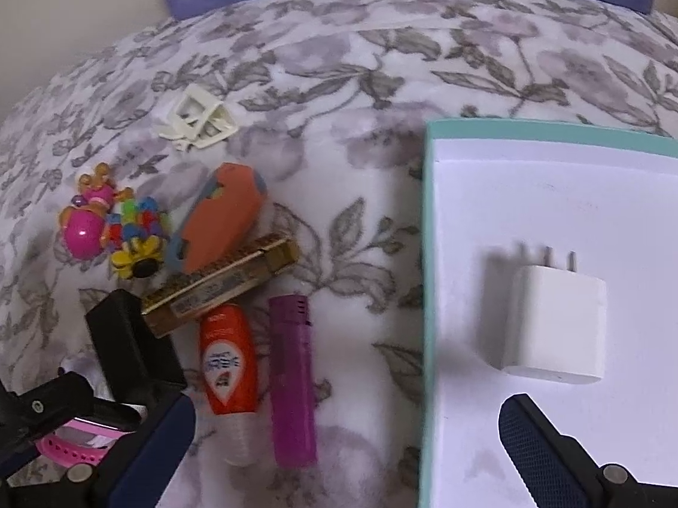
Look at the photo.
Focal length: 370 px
After mirroring the image top-to-bottom, is the white charger block located at (558,309) on the left or right side? right
Reading the image from right to left, which do you come to first, the purple lighter or the white charger block located at (558,309)? the white charger block
